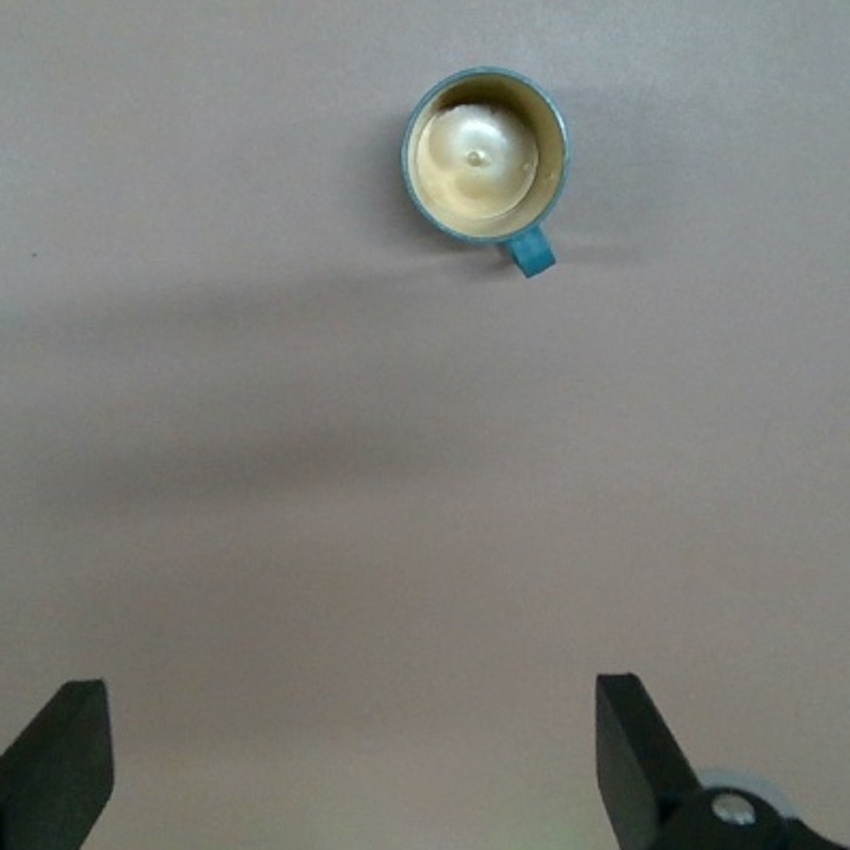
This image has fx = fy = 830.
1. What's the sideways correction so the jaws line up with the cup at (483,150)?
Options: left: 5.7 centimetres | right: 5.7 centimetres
right: 5.7 centimetres
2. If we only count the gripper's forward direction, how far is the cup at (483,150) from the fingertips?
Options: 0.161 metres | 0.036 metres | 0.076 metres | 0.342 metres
0.342 metres
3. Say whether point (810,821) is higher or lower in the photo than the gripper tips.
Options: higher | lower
lower
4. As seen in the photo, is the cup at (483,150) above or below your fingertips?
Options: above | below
above
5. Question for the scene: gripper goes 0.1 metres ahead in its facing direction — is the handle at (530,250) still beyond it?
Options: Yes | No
Yes
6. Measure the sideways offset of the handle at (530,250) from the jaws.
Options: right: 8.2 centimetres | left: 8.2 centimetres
right: 8.2 centimetres
